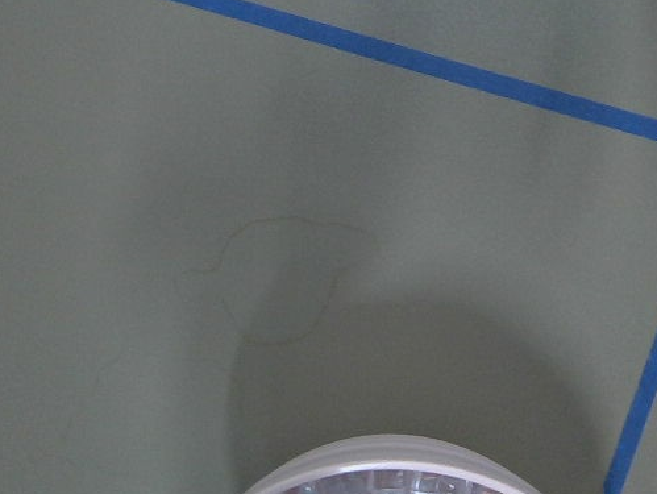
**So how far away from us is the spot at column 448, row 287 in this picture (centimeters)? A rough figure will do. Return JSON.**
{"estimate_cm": 31}

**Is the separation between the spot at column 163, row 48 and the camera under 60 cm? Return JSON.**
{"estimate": true}

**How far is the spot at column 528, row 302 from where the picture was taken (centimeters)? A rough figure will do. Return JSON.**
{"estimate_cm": 31}

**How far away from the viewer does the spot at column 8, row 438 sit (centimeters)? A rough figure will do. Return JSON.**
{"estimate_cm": 34}

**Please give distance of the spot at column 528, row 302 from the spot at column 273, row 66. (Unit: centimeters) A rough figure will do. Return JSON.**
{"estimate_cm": 18}

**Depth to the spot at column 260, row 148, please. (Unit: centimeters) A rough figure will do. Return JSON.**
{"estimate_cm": 31}

